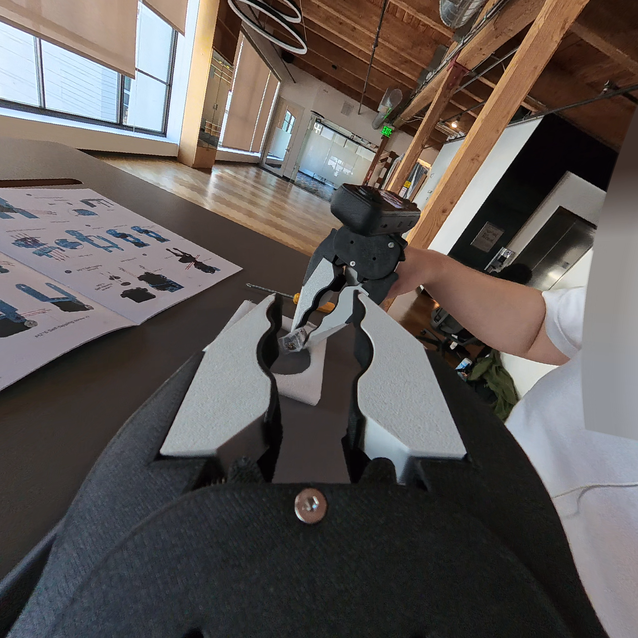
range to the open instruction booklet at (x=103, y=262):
305 millimeters
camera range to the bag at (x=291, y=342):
299 millimeters
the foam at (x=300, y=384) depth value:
270 millimeters
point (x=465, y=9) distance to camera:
2339 millimeters
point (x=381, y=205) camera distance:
198 millimeters
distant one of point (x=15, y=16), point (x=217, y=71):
Point (x=217, y=71)
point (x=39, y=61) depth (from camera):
2940 millimeters
